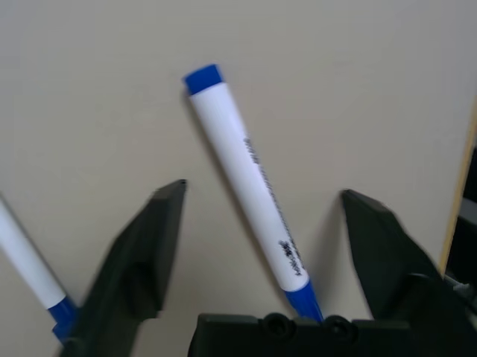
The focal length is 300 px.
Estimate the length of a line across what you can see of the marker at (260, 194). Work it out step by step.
Physical size ≈ 1.5 cm
Endpoints: (240, 203), (272, 189)
Apparent size = √((272 - 240)² + (203 - 189)²) = 35 px
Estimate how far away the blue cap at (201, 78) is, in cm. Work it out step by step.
Physical size ≈ 1.4 cm
Endpoints: (187, 85), (218, 71)
Apparent size = √((218 - 187)² + (85 - 71)²) = 34 px
Distance from the camera = focal length × physical size / apparent size = 300 × 1.4 / 34 = 12.4 cm
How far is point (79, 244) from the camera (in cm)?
13.9
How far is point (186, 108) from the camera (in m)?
0.126
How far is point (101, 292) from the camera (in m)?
0.071
